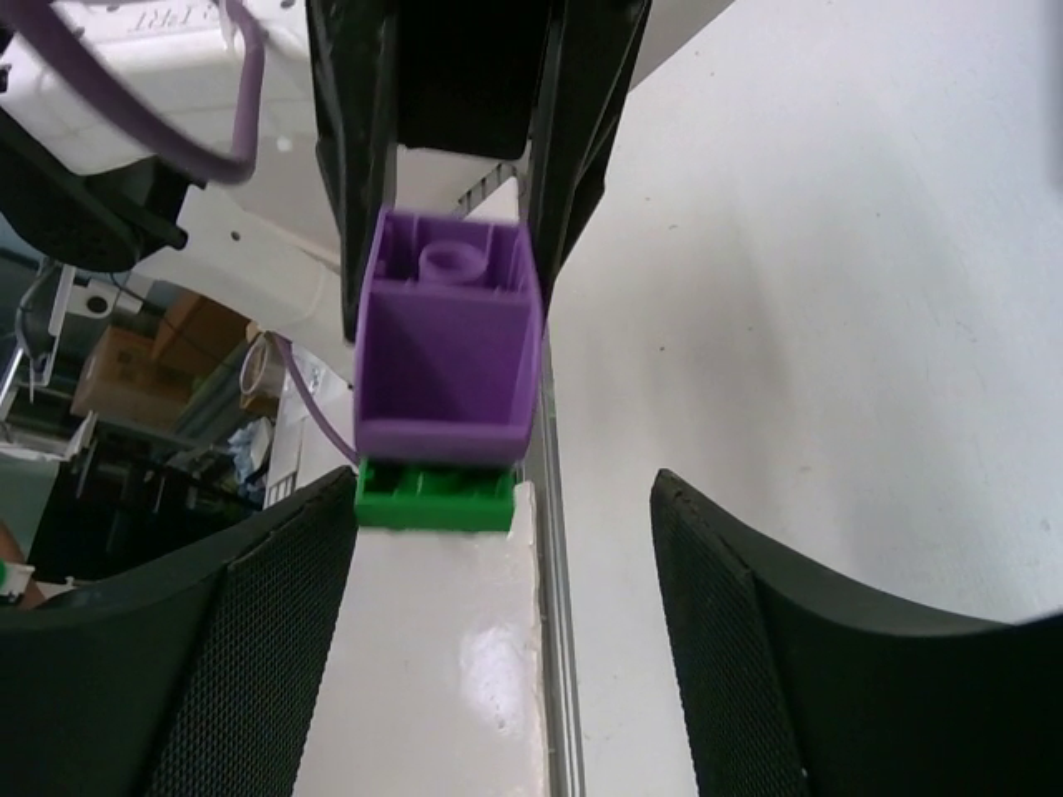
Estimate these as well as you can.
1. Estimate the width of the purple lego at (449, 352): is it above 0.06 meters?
nope
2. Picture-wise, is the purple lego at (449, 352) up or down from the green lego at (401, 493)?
up
